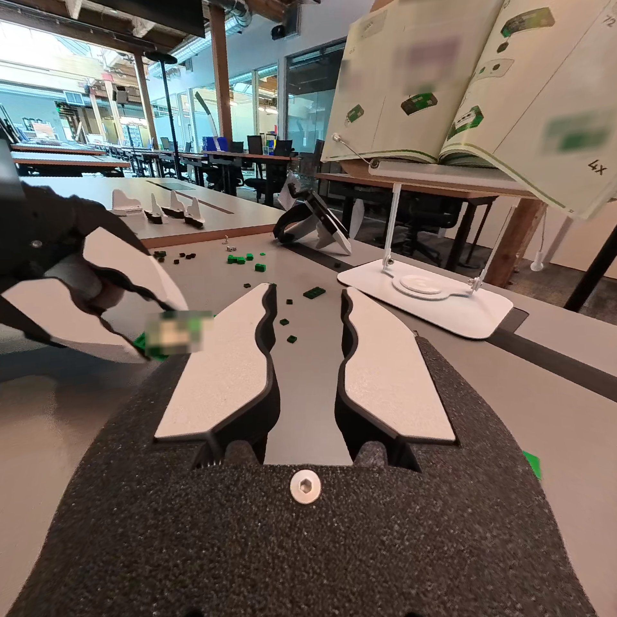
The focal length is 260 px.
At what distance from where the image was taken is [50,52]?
15.230 feet

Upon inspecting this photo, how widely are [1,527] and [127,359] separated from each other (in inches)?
3.64

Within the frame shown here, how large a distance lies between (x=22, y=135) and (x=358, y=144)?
6445 millimetres

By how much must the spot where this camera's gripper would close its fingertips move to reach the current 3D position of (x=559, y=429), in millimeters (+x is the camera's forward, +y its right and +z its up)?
(56, 194, -103)

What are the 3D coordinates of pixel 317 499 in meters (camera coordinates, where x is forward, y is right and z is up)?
(0.048, 0.002, -0.036)

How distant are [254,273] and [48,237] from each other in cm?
26.0

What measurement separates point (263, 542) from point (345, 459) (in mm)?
144

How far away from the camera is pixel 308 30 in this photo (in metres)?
4.231

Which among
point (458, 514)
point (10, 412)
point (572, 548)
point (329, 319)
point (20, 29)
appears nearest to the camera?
point (458, 514)

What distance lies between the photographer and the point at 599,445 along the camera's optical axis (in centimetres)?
18.9

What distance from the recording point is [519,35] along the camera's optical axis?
23.8cm

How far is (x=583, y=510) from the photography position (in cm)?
15.2

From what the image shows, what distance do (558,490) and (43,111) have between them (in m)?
7.520

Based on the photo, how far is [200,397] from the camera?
0.231 feet

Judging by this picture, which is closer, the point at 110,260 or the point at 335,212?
the point at 110,260

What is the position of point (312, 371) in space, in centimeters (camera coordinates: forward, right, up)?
(23.6, 0.4, -5.8)

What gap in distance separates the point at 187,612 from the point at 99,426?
0.194 metres

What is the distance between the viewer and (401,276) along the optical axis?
42.9 centimetres

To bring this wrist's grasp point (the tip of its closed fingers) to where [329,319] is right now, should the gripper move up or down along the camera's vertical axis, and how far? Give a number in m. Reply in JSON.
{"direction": "down", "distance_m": 0.023}

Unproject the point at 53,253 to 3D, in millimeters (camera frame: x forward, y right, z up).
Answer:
(181, -178, 39)

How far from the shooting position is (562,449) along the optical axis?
185mm

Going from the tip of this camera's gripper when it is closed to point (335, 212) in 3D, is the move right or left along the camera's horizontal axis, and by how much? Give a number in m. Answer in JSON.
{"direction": "right", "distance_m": 0.492}

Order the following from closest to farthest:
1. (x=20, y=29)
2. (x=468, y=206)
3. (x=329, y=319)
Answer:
(x=329, y=319), (x=468, y=206), (x=20, y=29)

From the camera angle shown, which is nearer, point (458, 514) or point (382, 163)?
point (458, 514)

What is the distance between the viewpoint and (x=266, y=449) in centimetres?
17.2

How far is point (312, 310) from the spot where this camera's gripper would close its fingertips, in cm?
18.9

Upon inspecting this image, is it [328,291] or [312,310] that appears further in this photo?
[328,291]
